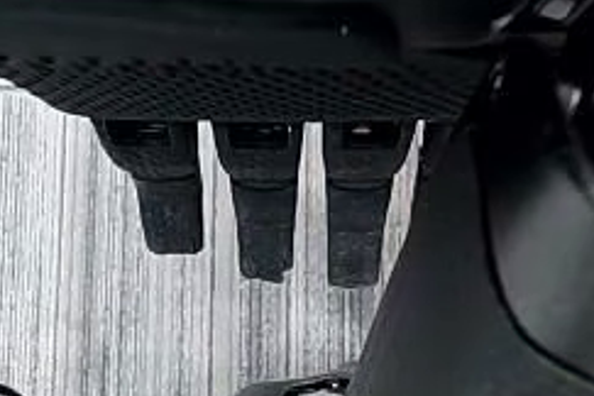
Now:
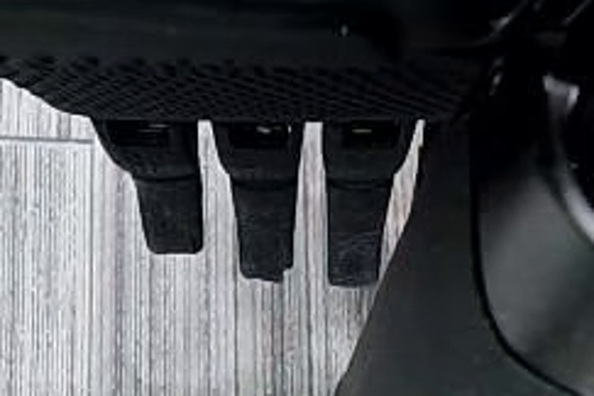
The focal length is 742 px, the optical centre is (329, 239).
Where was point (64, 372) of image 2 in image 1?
[28, 337]
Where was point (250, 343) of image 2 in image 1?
[227, 314]
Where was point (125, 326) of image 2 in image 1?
[96, 291]
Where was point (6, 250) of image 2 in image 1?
out of view
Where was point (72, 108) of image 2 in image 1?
on the gripper
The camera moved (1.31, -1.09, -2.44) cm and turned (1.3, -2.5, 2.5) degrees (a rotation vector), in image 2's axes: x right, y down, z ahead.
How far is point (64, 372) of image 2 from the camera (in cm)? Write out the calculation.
Same point in image 1: (28, 337)
Lens distortion: small
Without the rotation = (28, 337) rotated by (-1.3, 2.5, -2.5) degrees = (69, 365)
Disparity in y = 365 - 372 = -7 px, too small to triangulate
Estimated depth ≈ 59.0 cm
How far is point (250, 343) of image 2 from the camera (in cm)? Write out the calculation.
Same point in image 1: (227, 314)
Lens distortion: small
Without the rotation = (227, 314) rotated by (-1.3, 2.5, -2.5) degrees = (263, 334)
Disparity in x = 263 - 250 = 13 px
Pixels from centre = 263 - 329 = -66 px
Depth = (focal length * move right - pixels from centre * move ahead) / disparity = (742 * 1.31 - (-66) * (-2.44)) / 13 = (972.02 - 161.04) / 13 = 810.98 / 13 = 62.4 cm
